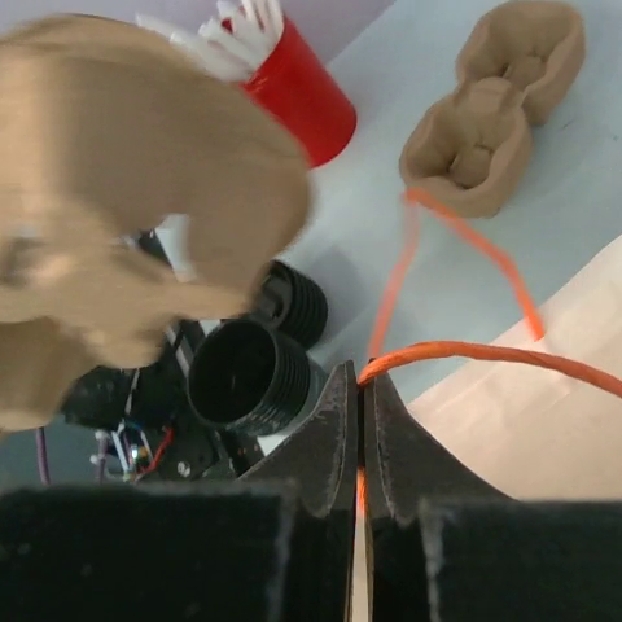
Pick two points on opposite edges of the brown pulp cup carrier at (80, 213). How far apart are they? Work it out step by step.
Actual size ≈ 8.4 cm
Edge pixels: (8, 321), (186, 57)
Size in pixels = √((186 − 8)² + (321 − 57)²) = 318 px
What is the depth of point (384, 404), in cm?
11.2
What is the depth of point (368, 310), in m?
0.56
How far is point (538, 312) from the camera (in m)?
0.48
